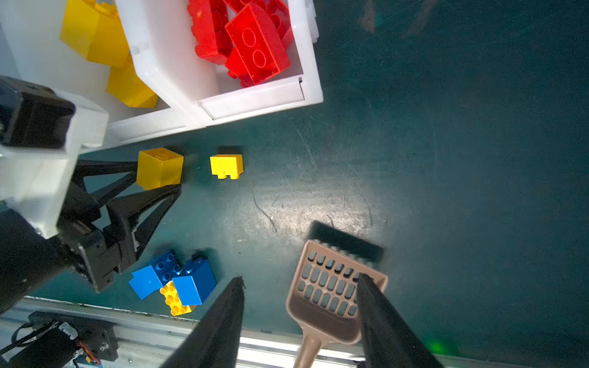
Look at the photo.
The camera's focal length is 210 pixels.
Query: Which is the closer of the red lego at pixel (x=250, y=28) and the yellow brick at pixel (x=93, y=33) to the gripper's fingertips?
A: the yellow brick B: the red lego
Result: B: the red lego
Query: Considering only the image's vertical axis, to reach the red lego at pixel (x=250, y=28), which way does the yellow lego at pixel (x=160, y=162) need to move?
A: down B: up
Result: B: up
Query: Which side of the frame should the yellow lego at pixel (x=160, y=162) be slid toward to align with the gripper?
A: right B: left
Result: A: right
